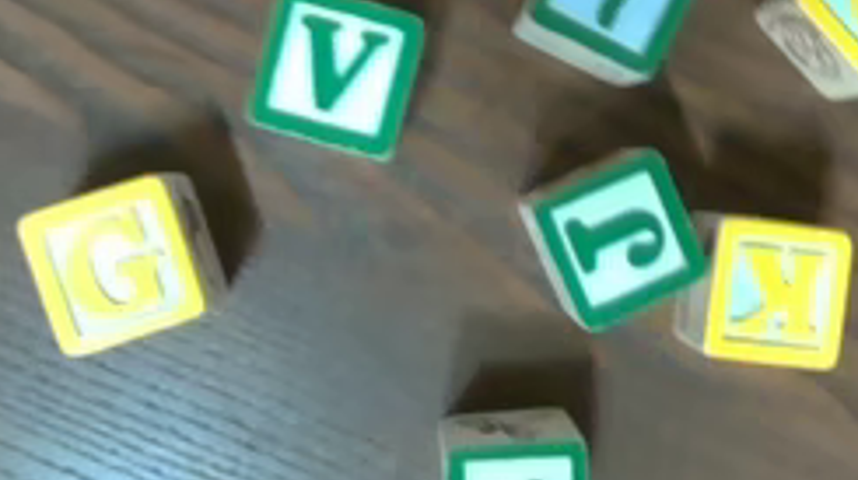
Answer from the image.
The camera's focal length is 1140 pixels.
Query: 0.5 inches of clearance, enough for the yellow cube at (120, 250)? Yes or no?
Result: No.
